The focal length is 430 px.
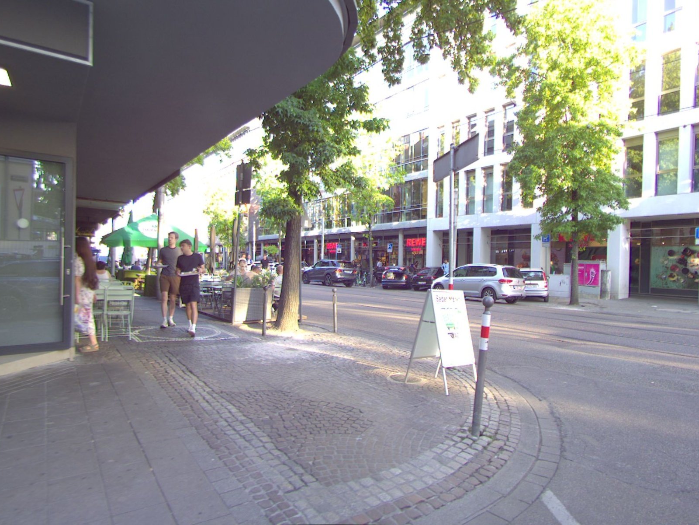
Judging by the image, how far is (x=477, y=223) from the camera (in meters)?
27.7

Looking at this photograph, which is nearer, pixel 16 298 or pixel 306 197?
pixel 16 298

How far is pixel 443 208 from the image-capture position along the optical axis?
29985 millimetres

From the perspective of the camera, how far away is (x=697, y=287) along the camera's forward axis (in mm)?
21731

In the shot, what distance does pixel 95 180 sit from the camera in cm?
1246

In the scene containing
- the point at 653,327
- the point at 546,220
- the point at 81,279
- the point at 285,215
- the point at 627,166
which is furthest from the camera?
the point at 627,166

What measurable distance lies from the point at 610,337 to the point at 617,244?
569 inches

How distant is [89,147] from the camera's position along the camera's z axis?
28.7 feet

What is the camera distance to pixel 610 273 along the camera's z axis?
2146 centimetres

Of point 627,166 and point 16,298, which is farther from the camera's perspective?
point 627,166

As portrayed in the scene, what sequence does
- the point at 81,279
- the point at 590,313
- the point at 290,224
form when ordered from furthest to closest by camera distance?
the point at 590,313 > the point at 290,224 > the point at 81,279

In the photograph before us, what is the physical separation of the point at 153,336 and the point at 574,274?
1823 centimetres

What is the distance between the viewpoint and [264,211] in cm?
905

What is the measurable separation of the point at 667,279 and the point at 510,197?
345 inches

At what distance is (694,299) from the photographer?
18840 millimetres

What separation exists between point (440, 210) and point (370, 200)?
499 cm

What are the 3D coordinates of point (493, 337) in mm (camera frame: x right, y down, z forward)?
(2939, 1466, 8885)

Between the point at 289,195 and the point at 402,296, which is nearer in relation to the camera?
the point at 289,195

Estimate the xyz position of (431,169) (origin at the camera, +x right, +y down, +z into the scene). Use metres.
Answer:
(1.34, -1.47, 7.12)

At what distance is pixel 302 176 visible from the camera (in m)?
8.93

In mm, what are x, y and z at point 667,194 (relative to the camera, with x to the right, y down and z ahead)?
(14103, -2882, 19622)

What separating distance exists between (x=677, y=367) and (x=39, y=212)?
29.8 ft

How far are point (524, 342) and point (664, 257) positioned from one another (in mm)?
19449
